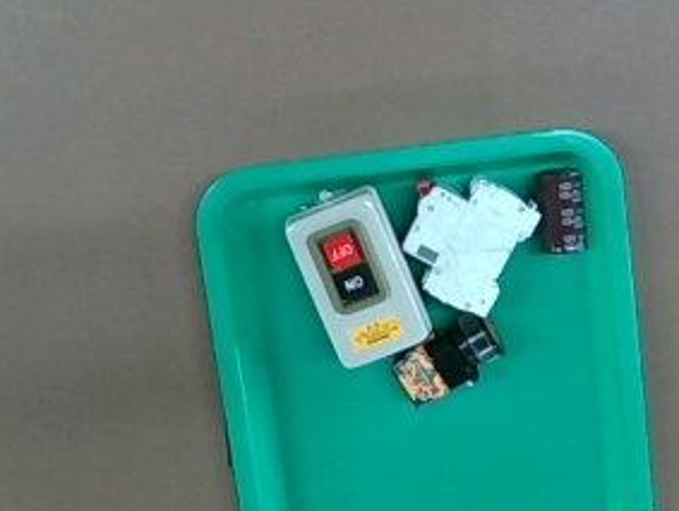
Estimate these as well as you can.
camera range to pixel (473, 370) ... 0.586 m
depth reading for pixel (185, 73) ... 0.585 m
pixel (13, 161) depth ... 0.605 m
pixel (377, 507) camera depth ... 0.637 m
